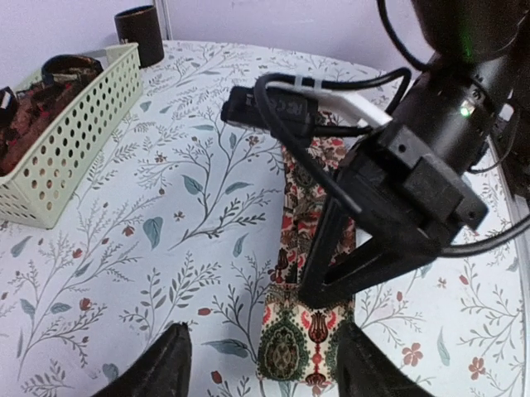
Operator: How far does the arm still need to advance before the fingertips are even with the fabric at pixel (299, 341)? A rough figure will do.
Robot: 0.03 meters
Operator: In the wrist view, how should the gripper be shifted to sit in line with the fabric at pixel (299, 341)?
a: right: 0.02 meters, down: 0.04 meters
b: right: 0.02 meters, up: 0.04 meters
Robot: a
